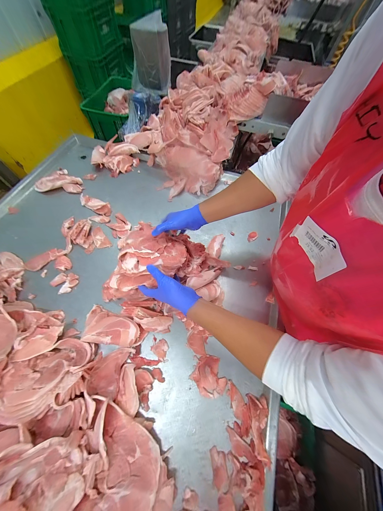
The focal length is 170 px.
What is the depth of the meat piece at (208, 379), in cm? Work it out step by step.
Edges: (208, 354), (208, 398)
Physical size ≈ 11.9 cm
Size in pixels = 398 − 354 = 44 px
Distance = focal length × physical size / size in pixels = 170 × 11.9 / 44 = 46.0 cm
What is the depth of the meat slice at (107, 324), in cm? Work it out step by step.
Edges: (85, 321), (139, 336)
Physical size ≈ 16.3 cm
Size in pixels = √((139 − 85)² + (336 − 321)²) = 56 px
Distance = focal length × physical size / size in pixels = 170 × 16.3 / 56 = 49.5 cm
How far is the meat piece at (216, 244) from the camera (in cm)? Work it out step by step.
Edges: (222, 234), (215, 258)
Physical size ≈ 9.4 cm
Size in pixels = √((222 − 215)² + (258 − 234)²) = 25 px
Distance = focal length × physical size / size in pixels = 170 × 9.4 / 25 = 63.9 cm
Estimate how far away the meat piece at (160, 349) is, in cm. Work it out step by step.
Edges: (163, 338), (158, 360)
Physical size ≈ 6.4 cm
Size in pixels = √((163 − 158)² + (360 − 338)²) = 23 px
Distance = focal length × physical size / size in pixels = 170 × 6.4 / 23 = 47.3 cm
